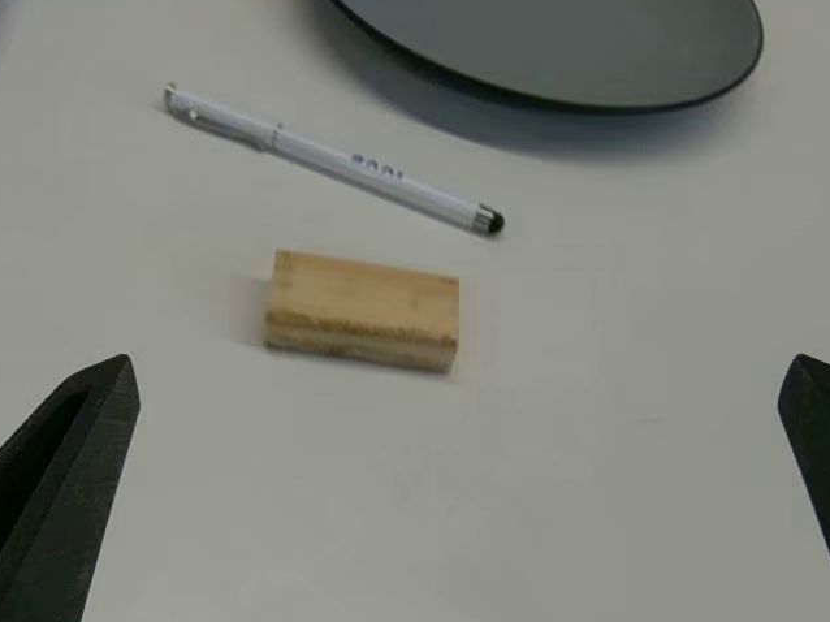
How wide is the wooden block @ (350, 307) where the fingers would close on it? -> 1.2 in
I'm curious how long the wooden block @ (350, 307) is. -> 2.2 in
What's the distance to the wooden block @ (350, 307) from the camera position? -> 9.9 in
